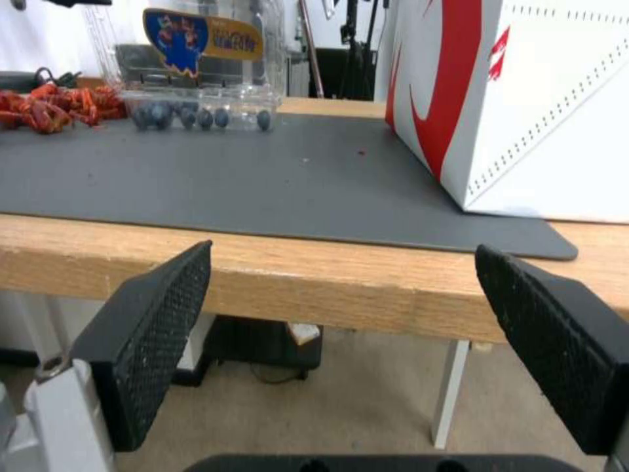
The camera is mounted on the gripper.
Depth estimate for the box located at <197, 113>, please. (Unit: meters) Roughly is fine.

0.41

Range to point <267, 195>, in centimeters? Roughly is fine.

22

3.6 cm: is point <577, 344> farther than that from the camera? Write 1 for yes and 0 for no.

1

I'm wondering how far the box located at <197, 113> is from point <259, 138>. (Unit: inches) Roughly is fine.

4

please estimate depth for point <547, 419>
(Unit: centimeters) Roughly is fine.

107

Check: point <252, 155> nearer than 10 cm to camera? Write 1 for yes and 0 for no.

0

